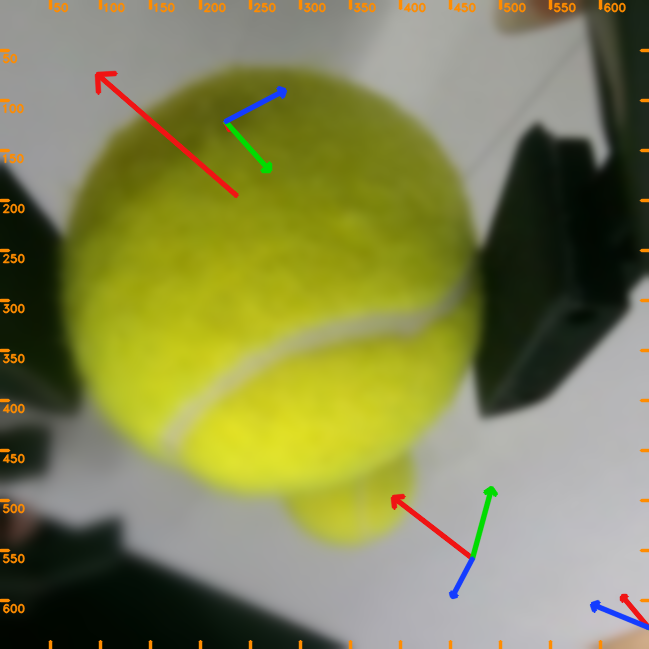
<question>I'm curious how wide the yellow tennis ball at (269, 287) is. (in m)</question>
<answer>0.065 m</answer>
